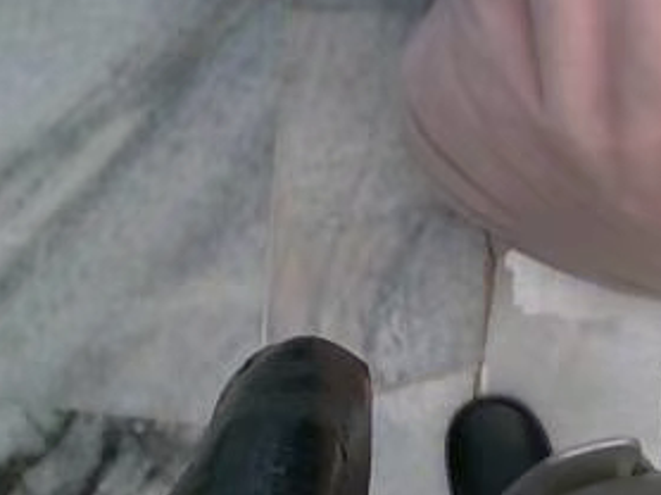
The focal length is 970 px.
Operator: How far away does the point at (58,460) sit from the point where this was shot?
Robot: Estimated at 66.7 centimetres.
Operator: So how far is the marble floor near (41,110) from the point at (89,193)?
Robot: ~6.3 centimetres
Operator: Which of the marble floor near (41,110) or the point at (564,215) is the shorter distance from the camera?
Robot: That's the point at (564,215).
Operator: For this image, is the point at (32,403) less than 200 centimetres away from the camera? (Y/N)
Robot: Y.
